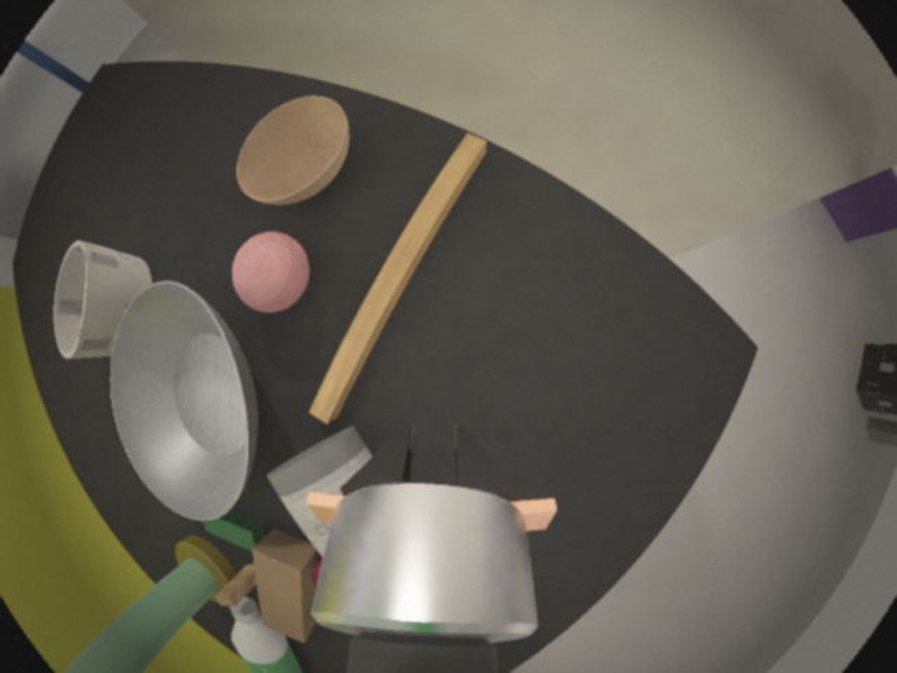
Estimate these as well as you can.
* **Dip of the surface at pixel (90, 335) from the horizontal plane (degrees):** 89°
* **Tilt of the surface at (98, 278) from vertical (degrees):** 1°
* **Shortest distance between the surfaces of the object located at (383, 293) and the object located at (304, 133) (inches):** 2.6 in
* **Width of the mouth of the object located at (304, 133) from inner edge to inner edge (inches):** 3.6 in
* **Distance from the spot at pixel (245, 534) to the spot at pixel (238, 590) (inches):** 2.4 in
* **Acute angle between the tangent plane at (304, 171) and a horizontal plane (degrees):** 0°
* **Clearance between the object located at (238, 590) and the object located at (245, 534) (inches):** 1.3 in
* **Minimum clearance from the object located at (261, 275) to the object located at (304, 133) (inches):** 0.8 in
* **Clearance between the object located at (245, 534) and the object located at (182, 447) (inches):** 1.5 in
